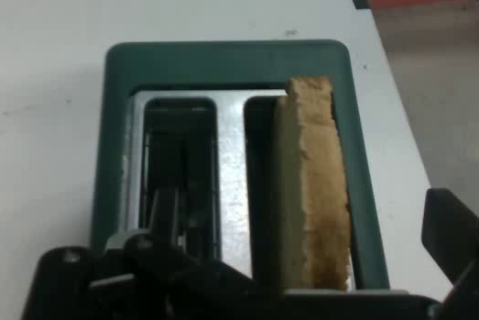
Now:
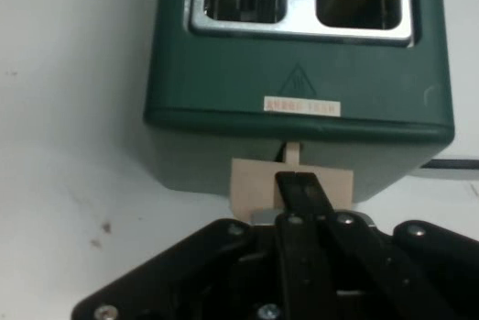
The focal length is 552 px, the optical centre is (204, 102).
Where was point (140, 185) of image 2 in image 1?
out of view
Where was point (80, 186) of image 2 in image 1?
out of view
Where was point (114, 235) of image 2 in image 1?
out of view
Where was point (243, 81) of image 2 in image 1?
out of view
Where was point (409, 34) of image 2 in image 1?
out of view
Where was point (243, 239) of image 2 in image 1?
moved
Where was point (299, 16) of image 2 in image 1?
out of view
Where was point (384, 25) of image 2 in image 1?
out of view
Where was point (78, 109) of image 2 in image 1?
out of view
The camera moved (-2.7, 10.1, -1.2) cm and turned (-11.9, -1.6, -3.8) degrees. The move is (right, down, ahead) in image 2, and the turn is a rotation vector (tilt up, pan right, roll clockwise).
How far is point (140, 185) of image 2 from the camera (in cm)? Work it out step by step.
In image 1: out of view, so can't triangulate
Estimated depth ≈ 37.9 cm
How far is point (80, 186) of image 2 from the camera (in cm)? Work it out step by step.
In image 1: out of view, so can't triangulate
Estimated depth ≈ 37.9 cm
